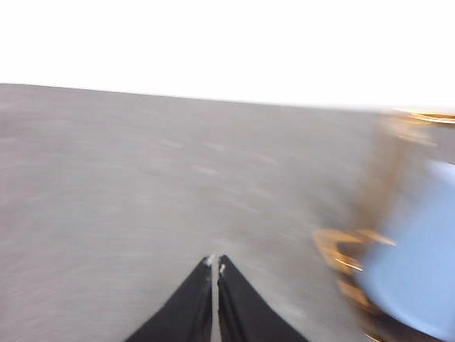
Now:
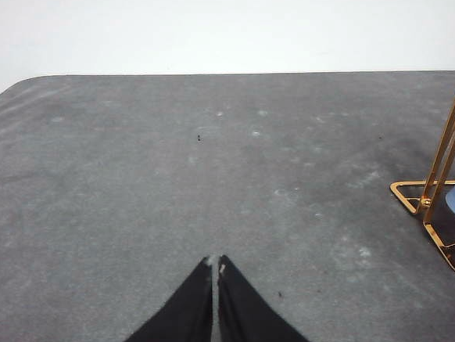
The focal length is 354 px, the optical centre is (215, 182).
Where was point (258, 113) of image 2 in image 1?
[212, 147]
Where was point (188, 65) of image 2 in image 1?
[147, 85]
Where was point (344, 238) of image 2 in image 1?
[276, 292]
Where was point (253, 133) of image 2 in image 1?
[205, 170]
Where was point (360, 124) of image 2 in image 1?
[304, 166]
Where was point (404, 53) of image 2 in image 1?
[350, 93]
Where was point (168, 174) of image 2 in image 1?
[120, 213]
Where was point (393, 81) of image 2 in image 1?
[338, 119]
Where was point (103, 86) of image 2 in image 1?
[59, 101]
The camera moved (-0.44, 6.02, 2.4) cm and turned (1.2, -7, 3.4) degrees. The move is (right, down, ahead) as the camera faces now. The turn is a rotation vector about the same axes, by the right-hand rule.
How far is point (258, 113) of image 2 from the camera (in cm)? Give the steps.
Match in image 1: (212, 147)
Lens distortion: small
Without the rotation = (212, 147) rotated by (-1.2, 7, -3.4) degrees = (253, 153)
Parallax in y = 153 − 113 = 40 px
Pixels from centre = 153 − 182 = -29 px
Depth = (focal length × move down − pixels from centre × move ahead) ÷ parallax = (354 × 6.02 − (-29) × 2.4) ÷ 40 = (2131.08 − (-69.6)) ÷ 40 = 2200.68 ÷ 40 = 55.0 cm
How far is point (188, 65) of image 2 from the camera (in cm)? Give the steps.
Match in image 1: (147, 85)
Lens distortion: small
Without the rotation = (147, 85) rotated by (-1.2, 7, -3.4) degrees = (186, 97)
Parallax in y = 97 − 65 = 32 px
Pixels from centre = 97 − 182 = -85 px
Depth = (focal length × move down − pixels from centre × move ahead) ÷ parallax = (354 × 6.02 − (-85) × 2.4) ÷ 32 = (2131.08 − (-204)) ÷ 32 = 2335.08 ÷ 32 = 73.0 cm
